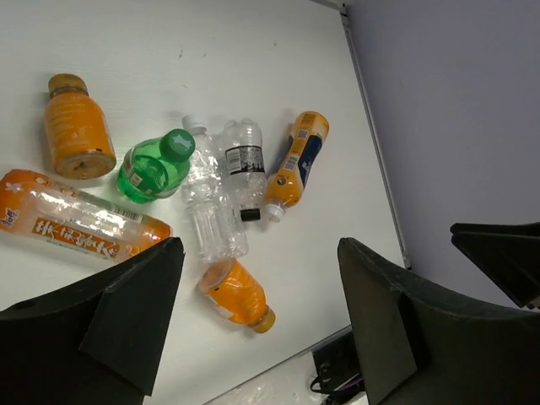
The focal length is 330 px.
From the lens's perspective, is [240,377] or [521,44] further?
[521,44]

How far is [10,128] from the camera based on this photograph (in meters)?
0.365

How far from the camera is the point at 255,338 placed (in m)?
0.497

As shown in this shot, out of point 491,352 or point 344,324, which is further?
point 344,324

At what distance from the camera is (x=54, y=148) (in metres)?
0.341

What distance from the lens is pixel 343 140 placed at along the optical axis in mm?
712

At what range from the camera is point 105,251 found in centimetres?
35.7

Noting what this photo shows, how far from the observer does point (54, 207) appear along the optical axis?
0.330 meters

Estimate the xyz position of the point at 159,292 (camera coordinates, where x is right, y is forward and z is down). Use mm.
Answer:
(-41, 119, 31)

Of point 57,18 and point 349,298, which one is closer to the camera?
point 349,298

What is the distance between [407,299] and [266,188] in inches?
17.29

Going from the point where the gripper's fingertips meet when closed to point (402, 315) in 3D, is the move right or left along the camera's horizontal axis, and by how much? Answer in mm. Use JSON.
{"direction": "right", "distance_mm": 37}

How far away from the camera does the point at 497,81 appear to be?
623mm

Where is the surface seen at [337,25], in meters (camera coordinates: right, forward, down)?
(0.154, 0.781, -0.433)

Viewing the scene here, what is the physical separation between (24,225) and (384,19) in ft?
2.715

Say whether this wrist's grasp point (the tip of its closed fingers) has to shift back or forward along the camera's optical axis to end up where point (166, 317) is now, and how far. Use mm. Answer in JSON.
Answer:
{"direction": "back", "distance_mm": 22}

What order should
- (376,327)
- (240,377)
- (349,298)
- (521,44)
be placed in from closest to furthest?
(376,327)
(349,298)
(240,377)
(521,44)

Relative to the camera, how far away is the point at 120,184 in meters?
0.406

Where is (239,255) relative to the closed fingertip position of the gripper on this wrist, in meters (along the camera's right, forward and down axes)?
(-0.039, 0.297, 0.049)

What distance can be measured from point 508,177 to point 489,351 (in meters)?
0.723

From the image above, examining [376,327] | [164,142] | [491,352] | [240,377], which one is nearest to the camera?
[491,352]

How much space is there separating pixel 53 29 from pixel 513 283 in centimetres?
58.3

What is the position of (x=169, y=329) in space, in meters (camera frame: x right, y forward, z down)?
(-0.134, 0.425, 0.158)

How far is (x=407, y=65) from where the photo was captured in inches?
29.51

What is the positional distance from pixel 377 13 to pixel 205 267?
0.729m

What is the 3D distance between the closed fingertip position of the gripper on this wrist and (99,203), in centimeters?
28.0

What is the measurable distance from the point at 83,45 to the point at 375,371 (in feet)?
1.657
